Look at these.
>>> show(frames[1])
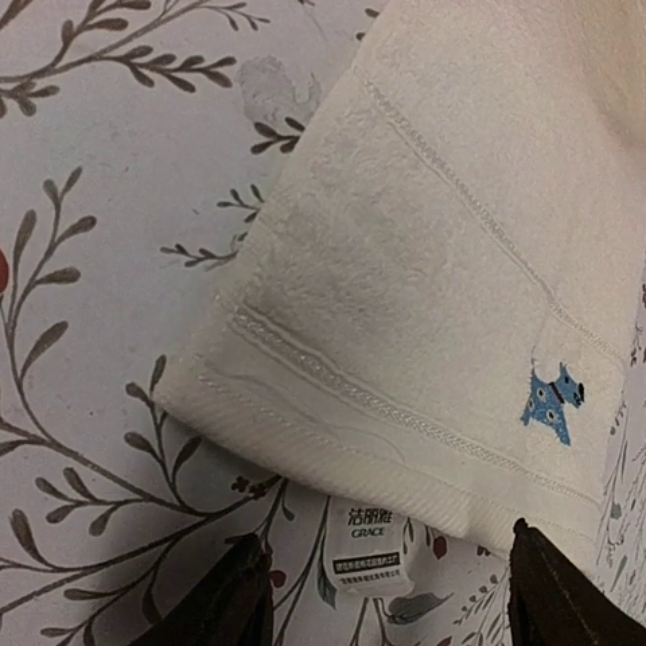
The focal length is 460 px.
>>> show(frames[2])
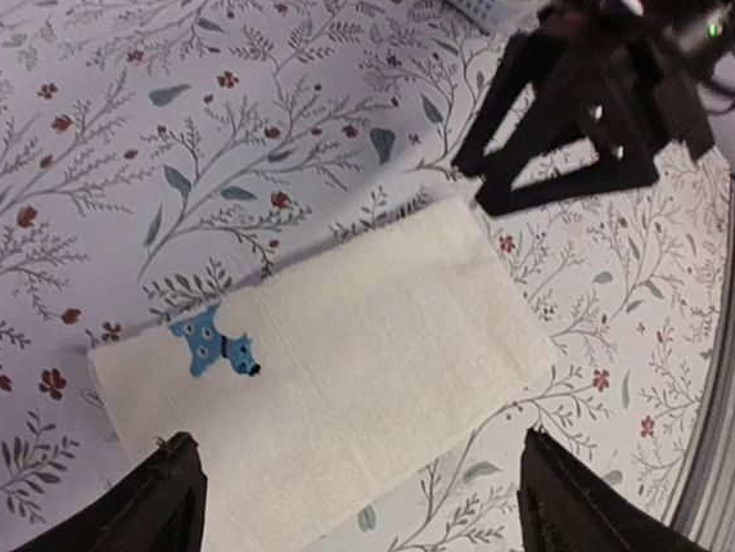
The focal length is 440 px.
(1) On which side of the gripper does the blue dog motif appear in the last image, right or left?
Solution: left
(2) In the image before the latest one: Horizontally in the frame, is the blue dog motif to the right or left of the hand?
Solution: right
